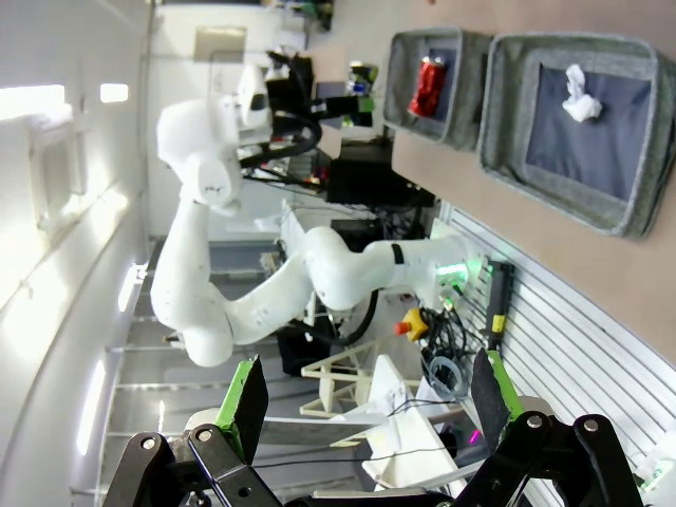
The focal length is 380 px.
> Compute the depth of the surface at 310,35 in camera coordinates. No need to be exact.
roughly 5.3 m
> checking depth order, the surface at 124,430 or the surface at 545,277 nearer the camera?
the surface at 545,277
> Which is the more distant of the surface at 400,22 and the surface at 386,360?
the surface at 400,22
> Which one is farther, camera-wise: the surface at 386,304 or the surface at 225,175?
the surface at 386,304
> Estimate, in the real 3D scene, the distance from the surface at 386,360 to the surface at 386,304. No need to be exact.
roughly 2.0 m
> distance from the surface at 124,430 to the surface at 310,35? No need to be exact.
roughly 5.7 m
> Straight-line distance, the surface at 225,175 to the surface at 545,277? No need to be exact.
roughly 0.6 m
